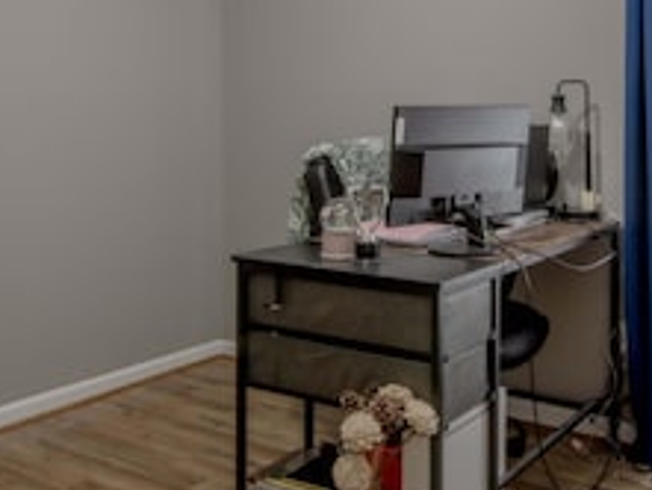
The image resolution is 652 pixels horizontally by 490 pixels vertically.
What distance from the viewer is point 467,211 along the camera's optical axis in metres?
2.44

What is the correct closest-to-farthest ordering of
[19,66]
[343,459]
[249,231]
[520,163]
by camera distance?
[343,459] < [520,163] < [19,66] < [249,231]

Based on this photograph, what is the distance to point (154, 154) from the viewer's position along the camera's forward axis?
13.1ft

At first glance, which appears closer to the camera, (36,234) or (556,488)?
(556,488)

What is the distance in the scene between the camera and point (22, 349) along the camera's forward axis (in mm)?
3580

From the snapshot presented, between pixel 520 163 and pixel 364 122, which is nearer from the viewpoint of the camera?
pixel 520 163

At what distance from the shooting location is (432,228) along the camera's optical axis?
261cm

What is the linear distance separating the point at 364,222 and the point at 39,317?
186 cm

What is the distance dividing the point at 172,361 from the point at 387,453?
228 cm

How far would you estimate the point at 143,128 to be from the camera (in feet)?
12.9

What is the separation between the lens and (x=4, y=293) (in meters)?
3.50

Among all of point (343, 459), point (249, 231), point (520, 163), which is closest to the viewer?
point (343, 459)

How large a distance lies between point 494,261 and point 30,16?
225cm

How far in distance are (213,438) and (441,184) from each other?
1.47 meters

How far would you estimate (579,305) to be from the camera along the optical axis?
3176 mm

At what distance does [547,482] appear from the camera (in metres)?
2.83

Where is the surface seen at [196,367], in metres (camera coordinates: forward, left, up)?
(4.23, 0.60, -0.57)

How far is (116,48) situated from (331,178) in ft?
5.18

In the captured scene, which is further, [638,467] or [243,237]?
[243,237]

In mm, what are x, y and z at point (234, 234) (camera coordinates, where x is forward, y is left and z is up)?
(4316, 433, 69)

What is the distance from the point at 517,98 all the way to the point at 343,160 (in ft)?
2.79

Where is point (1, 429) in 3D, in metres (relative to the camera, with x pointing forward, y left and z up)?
(3.51, 1.22, -0.69)

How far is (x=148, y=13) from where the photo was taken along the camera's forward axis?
12.7 ft
